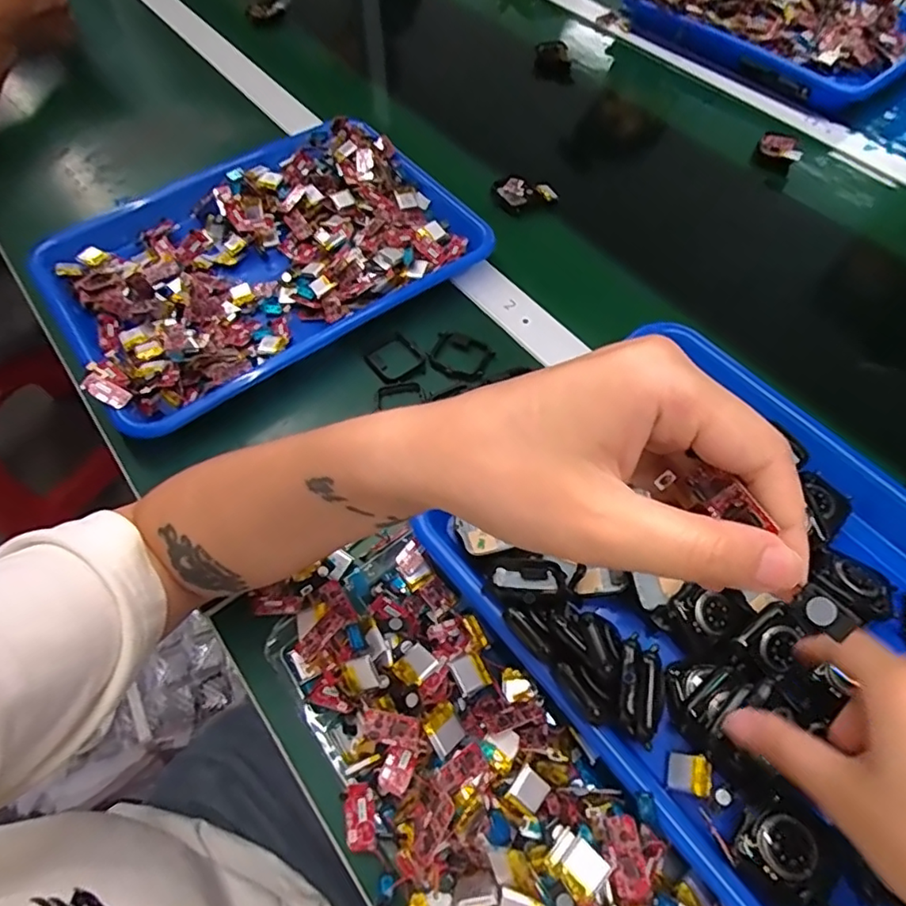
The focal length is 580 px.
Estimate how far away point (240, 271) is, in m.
0.471
